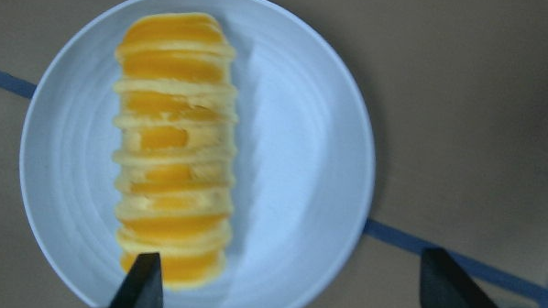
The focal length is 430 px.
Distance and direction, both horizontal and vertical, from the gripper's aim to the blue plate at (323, 160)? -> Right 27 mm / up 15 mm.
Distance and direction, both horizontal and vertical, from the gripper's aim to the bread at (173, 150)? -> Left 54 mm / up 29 mm.
Along the gripper's forward direction, how far do the fingertips have left to the blue plate at (323, 160)? -> Approximately 92 mm.
How far is the bread at (173, 150) from me, looking through this camera? -> Approximately 214 mm.
